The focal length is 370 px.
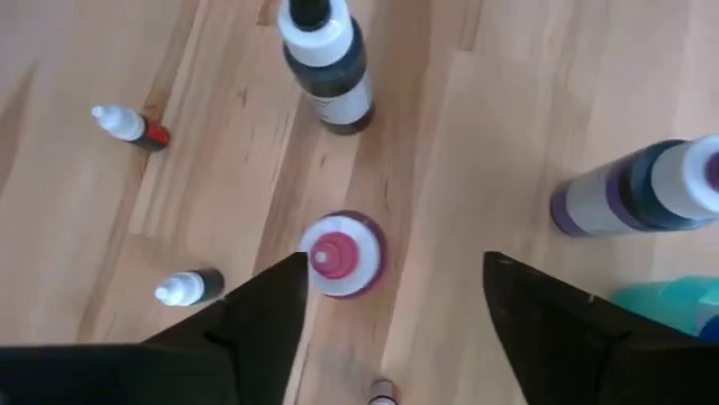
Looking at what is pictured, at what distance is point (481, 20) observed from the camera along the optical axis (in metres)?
0.229

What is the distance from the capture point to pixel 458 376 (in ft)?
0.660

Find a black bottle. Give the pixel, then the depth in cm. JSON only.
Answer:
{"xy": [326, 62], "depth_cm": 14.3}

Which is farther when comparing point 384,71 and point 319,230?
point 384,71

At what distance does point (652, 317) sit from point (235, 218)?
22.3cm

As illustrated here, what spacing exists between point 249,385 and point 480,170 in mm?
184

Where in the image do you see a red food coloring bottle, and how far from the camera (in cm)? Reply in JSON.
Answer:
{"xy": [340, 253], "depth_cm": 11.9}

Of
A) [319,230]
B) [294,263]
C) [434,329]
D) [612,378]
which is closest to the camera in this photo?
[612,378]

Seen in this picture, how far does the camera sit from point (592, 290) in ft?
0.660

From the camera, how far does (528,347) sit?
81mm

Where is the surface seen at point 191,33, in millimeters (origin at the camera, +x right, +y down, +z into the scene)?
(-119, -117, 247)

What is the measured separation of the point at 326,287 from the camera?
120 millimetres

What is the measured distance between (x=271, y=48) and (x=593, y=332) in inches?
9.45

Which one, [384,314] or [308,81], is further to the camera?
[384,314]

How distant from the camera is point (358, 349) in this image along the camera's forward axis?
208mm

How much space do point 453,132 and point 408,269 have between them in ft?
0.286

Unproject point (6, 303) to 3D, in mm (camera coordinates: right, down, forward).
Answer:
(-229, 63, 230)

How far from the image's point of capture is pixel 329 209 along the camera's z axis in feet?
0.725

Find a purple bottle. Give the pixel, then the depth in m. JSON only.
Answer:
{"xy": [640, 185], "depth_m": 0.135}

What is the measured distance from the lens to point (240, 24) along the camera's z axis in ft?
0.803
